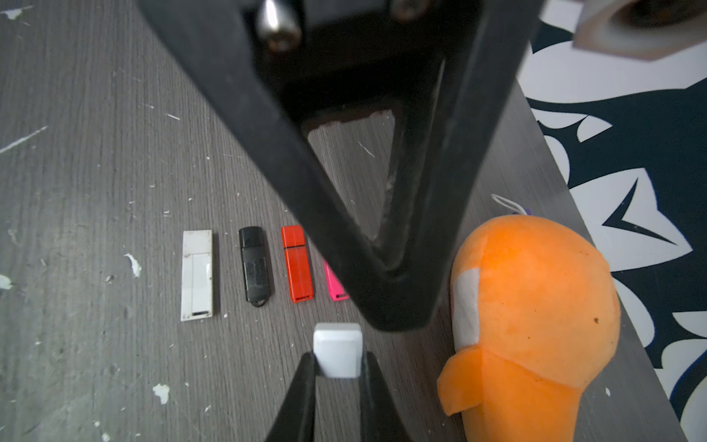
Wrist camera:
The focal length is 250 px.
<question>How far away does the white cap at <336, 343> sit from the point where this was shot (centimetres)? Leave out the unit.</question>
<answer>8.9</answer>
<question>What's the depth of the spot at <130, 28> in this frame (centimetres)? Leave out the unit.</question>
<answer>21.7</answer>
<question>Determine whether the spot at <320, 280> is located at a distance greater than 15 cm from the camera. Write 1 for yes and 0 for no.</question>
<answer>1</answer>
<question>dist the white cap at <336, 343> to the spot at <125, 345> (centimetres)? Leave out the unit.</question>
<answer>14.3</answer>
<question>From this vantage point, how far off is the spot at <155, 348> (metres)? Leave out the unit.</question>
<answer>0.152</answer>
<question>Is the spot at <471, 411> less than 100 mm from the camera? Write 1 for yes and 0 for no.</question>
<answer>0</answer>
